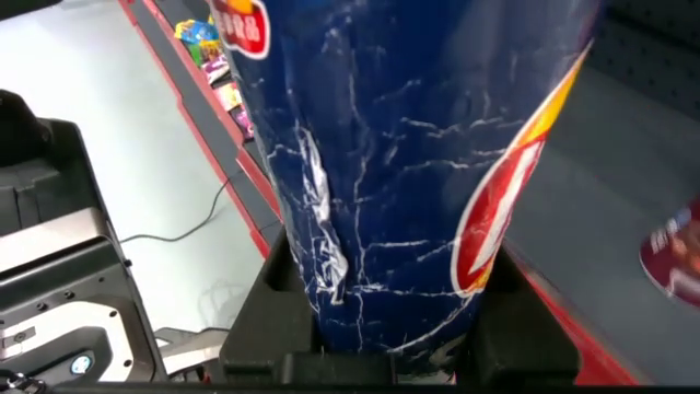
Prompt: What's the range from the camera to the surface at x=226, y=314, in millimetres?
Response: around 1034 mm

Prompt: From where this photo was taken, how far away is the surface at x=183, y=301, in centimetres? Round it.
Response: around 106 cm

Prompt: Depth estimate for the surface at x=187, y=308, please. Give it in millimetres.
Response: around 1051 mm

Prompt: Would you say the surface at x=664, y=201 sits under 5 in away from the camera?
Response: nope

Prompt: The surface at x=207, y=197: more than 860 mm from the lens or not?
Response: yep

